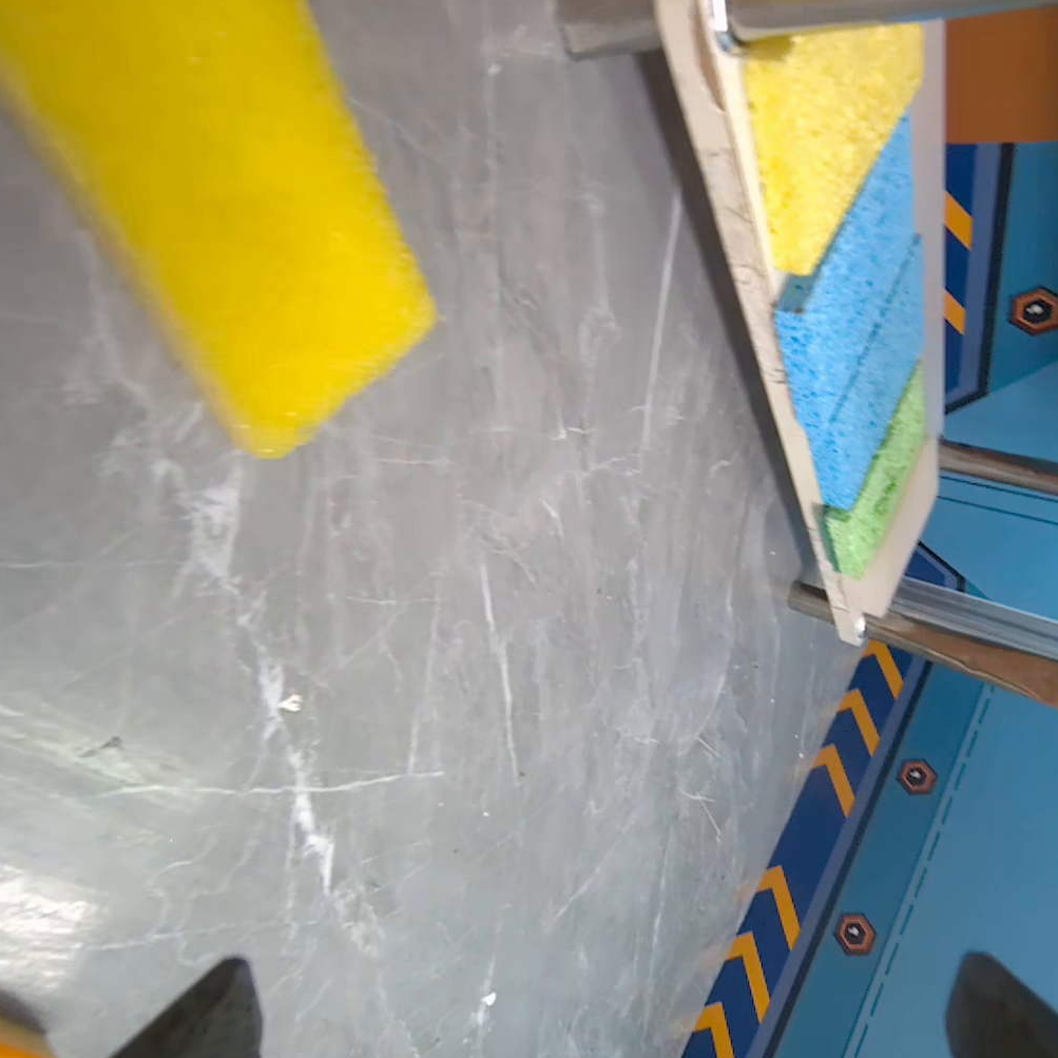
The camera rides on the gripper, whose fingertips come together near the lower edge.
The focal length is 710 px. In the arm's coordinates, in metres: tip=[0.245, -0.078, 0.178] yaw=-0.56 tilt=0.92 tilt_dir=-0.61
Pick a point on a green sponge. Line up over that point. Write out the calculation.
Green sponge: at (853, 529)
Spot straight below the gripper: (74, 601)
Offset right in the image ≈ 0.358 m
Offset up in the image ≈ -0.085 m (as if seen from straight overhead; perspective puts the point's pixel above the landing spot)
Image right, in the arm's axes = (cos(yaw), sin(yaw)) = (cos(-0.56), sin(-0.56)) = (0.847, -0.531)
Image up, in the arm's axes = (-sin(yaw), cos(yaw)) = (0.531, 0.847)
Move = offset right × image right + offset up × image up = 0.358 × (0.847, -0.531) + (-0.085) × (0.531, 0.847) = (0.258, -0.262) m
Target = tip + move = (0.245, -0.078) + (0.258, -0.262) = (0.503, -0.340) m
Length of the move = √(0.258² + (-0.262)²) = 0.368 m
Lined up to begin with (within 0.02 m)? 0.368 ≥ 0.02, so no
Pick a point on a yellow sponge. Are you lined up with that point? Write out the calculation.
Yellow sponge: at (171, 84)
Spot straight below the gripper: (74, 601)
Offset right in the image ≈ 0.045 m
Offset up in the image ≈ 0.105 m
Image right, in the arm's axes = (cos(yaw), sin(yaw)) = (cos(-0.56), sin(-0.56)) = (0.847, -0.531)
Image up, in the arm's axes = (-sin(yaw), cos(yaw)) = (0.531, 0.847)
Move = offset right × image right + offset up × image up = 0.045 × (0.847, -0.531) + 0.105 × (0.531, 0.847) = (0.094, 0.065) m
Target = tip + move = (0.245, -0.078) + (0.094, 0.065) = (0.339, -0.013) m
Length of the move = √(0.094² + 0.065²) = 0.114 m
Lined up (within 0.02 m)? 0.114 ≥ 0.02, so no
